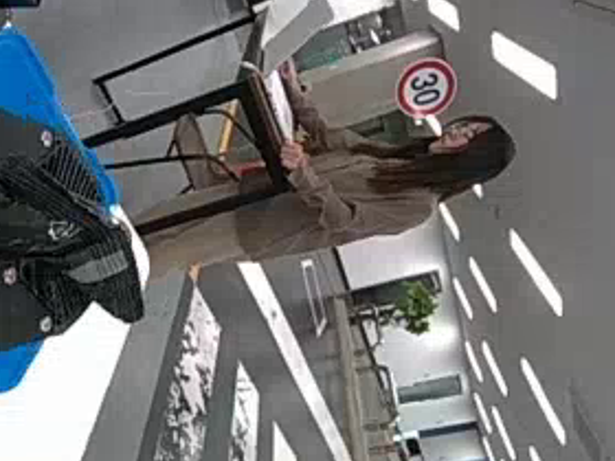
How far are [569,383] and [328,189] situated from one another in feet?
17.791

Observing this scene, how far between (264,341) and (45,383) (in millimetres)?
3594

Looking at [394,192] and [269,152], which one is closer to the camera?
[269,152]

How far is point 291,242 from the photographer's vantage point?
5.294 feet

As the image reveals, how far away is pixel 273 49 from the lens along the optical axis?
1436 mm

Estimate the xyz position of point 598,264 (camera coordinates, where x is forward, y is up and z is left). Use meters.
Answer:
(4.251, -0.283, -2.404)

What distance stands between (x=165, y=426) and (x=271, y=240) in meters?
1.122

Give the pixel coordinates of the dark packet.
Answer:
(53, 231)

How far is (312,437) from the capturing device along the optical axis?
14.649ft

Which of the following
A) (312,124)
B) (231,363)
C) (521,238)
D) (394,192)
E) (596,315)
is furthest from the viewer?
(521,238)

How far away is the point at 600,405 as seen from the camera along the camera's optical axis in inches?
195.61

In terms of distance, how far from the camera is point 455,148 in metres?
1.475

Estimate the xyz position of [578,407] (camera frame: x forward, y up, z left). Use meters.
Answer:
(5.547, -1.930, -2.929)

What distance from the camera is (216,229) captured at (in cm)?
163.0

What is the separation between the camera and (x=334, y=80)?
15.918 ft

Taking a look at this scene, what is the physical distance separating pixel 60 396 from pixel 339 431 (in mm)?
6074

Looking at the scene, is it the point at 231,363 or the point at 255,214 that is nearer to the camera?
the point at 255,214

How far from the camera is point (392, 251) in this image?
30.703ft
